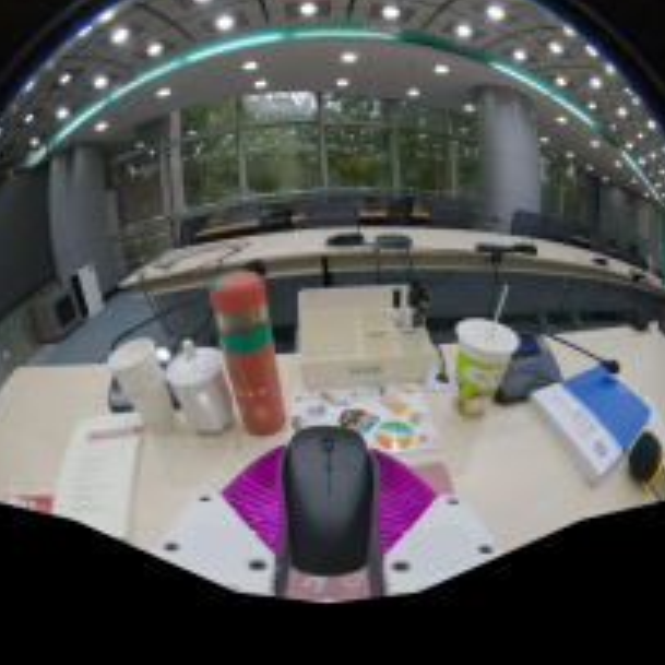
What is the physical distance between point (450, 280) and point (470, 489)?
2.108 m

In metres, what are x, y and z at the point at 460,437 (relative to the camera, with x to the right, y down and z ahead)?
(0.183, 0.147, 0.360)

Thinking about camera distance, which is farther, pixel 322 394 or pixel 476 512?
pixel 322 394

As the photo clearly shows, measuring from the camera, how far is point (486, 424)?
14.75 inches

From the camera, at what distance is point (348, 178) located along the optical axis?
4604 mm

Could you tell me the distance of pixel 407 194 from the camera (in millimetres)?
4859

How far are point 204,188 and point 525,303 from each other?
16.523 ft

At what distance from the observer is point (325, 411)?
0.429 meters

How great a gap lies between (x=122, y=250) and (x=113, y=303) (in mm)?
1411

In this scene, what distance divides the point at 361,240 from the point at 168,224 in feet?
14.073

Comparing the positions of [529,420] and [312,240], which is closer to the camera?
[529,420]

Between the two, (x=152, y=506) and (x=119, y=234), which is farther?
(x=119, y=234)

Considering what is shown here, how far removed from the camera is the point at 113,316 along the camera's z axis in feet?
9.844

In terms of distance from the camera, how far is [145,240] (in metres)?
4.216

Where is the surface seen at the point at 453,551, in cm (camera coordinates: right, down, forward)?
(3.7, 6.5, 6.0)

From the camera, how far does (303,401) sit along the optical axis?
0.450 meters

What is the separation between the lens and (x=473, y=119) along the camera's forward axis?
158.33 inches

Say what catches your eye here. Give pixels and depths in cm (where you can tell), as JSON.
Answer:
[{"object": "black mouse", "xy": [329, 496]}, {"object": "table", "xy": [519, 463], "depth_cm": 29.9}]
